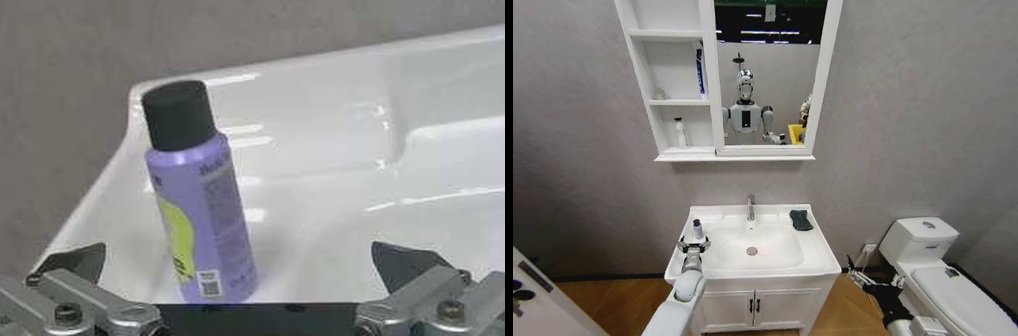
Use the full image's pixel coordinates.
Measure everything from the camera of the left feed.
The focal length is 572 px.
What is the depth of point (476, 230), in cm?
35.1
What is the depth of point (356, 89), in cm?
43.3
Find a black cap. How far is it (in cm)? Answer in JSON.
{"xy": [179, 117], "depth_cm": 26.8}
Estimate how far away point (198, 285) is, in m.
0.290
